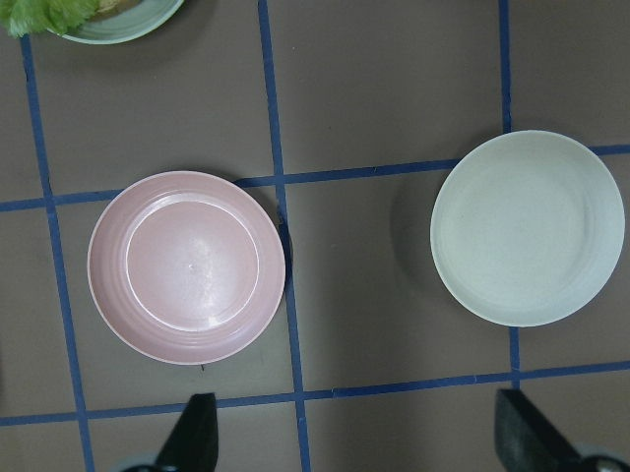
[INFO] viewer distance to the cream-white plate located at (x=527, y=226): 48.5 centimeters.
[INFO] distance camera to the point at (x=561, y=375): 51.2 centimeters.
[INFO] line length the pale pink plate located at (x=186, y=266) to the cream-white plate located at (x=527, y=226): 36.7 centimeters.
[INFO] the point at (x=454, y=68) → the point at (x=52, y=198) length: 44.3 centimeters.
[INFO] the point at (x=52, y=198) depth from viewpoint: 48.2 centimeters.
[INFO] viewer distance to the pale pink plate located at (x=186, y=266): 49.0 centimeters.
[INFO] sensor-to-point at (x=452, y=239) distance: 48.3 centimeters.
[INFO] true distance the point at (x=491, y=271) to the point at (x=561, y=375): 14.9 centimeters.
